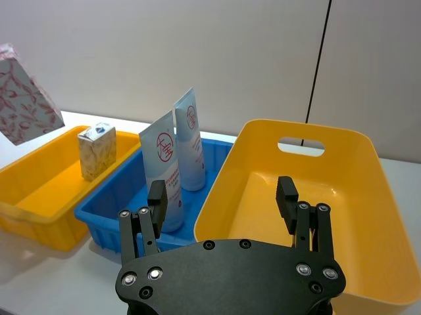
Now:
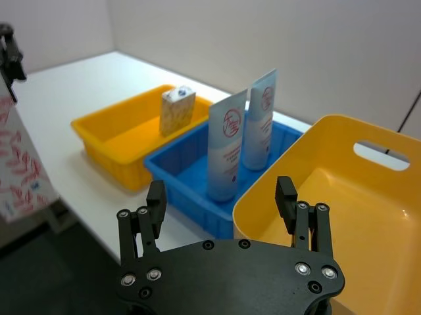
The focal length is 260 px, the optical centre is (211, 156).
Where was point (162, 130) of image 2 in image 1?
[85, 175]
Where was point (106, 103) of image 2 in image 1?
[6, 160]
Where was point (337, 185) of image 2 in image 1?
[274, 183]
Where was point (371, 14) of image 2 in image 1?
[259, 31]
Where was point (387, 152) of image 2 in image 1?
[302, 144]
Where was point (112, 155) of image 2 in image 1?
[31, 216]
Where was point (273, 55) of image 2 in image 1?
[183, 78]
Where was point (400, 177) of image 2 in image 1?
[321, 161]
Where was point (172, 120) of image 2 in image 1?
[96, 160]
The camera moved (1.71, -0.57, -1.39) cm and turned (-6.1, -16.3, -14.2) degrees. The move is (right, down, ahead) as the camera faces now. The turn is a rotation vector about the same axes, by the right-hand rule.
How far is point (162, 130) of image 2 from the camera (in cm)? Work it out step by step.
Same point in image 1: (85, 175)
Lens distortion: small
Without the rotation = (85, 175) rotated by (6.1, 16.3, 14.2) degrees = (169, 127)
Disparity in x = 169 - 162 = 7 px, too small to triangulate
Estimated depth ~ 53.8 cm
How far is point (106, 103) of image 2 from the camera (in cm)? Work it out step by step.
Same point in image 1: (6, 160)
Lens distortion: small
Without the rotation = (6, 160) rotated by (6.1, 16.3, 14.2) degrees = (111, 99)
Disparity in x = 111 - 106 = 5 px, too small to triangulate
Estimated depth ~ 67.8 cm
